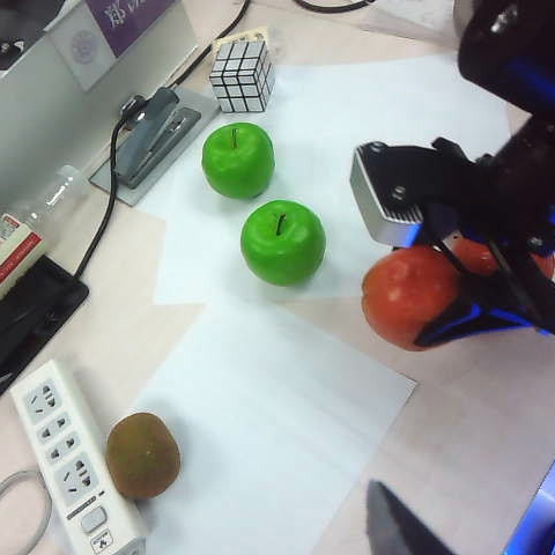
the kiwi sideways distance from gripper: Left 5 cm
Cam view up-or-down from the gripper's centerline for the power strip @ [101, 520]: Down
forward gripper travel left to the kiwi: 25 cm
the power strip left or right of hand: Left
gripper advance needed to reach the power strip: 22 cm
